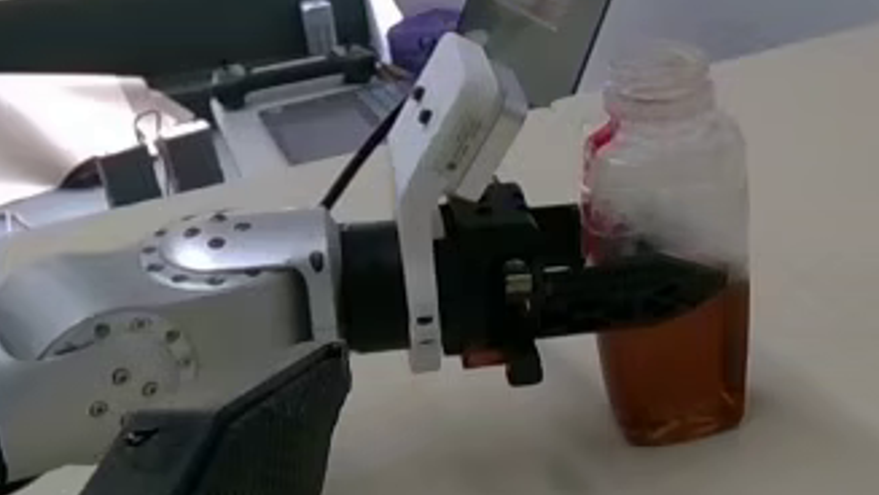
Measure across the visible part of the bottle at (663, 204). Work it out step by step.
True size ≈ 15.1 cm
Endpoints: (660, 49), (669, 442)
Size in the image = √((669 − 660)² + (442 − 49)²) = 393 px
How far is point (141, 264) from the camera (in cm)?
34.0
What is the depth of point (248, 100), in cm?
95.8
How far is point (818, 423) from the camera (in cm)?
42.1
